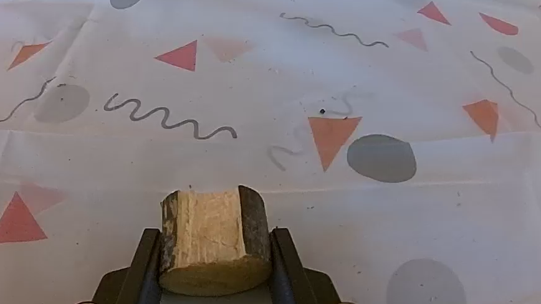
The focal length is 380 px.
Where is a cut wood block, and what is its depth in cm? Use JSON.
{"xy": [217, 247], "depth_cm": 10.0}
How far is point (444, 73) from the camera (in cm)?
18.8
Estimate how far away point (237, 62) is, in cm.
20.1
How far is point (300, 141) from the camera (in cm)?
15.8
